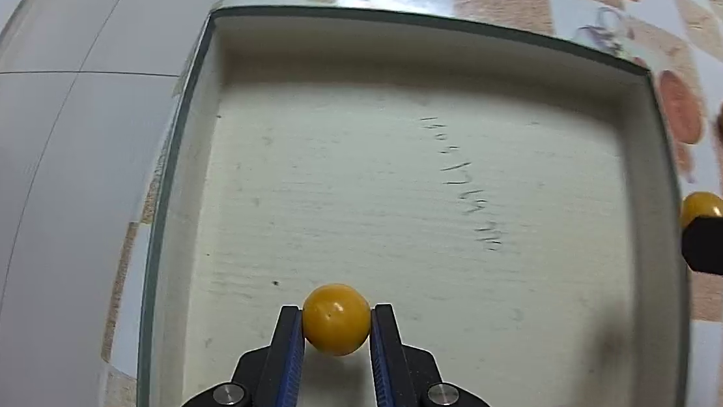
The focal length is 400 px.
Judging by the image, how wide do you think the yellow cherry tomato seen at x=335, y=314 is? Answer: 0.8in
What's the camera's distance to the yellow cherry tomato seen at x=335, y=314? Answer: 4.4in
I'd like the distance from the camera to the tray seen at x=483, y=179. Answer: 6.4in
